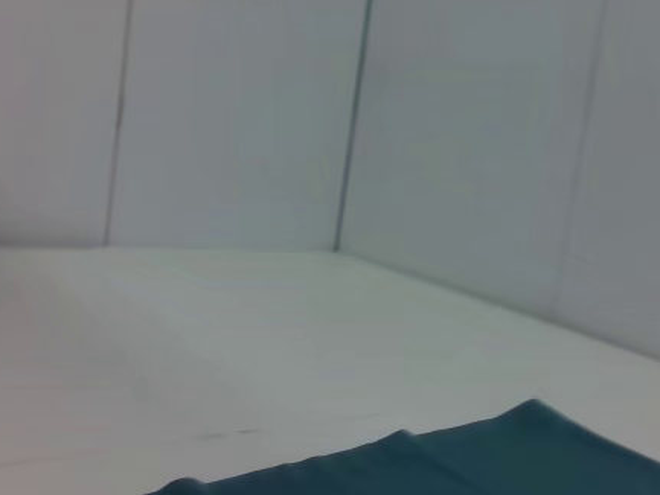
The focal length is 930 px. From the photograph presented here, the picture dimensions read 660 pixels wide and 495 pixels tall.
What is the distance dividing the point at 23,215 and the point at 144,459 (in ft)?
2.13

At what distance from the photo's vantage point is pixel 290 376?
0.76m

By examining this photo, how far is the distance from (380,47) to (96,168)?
473 millimetres

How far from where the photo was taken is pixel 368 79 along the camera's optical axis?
1.41 meters

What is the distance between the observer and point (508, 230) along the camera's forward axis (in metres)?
1.22

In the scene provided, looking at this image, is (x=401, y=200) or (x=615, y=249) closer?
(x=615, y=249)

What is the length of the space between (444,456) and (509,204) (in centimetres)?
64.1

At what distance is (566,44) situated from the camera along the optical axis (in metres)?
1.15

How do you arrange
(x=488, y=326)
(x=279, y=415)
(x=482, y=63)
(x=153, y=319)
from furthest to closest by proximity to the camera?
1. (x=482, y=63)
2. (x=488, y=326)
3. (x=153, y=319)
4. (x=279, y=415)

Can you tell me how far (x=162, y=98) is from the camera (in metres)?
1.21

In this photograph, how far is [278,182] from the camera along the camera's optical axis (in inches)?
53.45

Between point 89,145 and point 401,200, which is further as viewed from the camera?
point 401,200

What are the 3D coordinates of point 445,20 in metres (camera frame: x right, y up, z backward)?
(0.160, 0.315, -1.291)

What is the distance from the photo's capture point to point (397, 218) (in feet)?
4.48

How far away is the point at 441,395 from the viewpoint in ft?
2.55

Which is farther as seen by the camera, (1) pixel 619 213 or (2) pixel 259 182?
(2) pixel 259 182

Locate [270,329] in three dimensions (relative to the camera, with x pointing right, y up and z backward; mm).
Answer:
(-58, -81, -906)

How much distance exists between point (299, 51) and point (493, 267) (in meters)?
0.41

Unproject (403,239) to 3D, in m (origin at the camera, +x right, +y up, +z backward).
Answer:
(0.107, 0.011, -1.360)

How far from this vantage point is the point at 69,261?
108.2cm

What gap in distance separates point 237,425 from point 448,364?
1.005ft

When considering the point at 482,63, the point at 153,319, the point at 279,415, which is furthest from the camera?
the point at 482,63

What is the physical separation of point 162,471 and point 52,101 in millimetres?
696
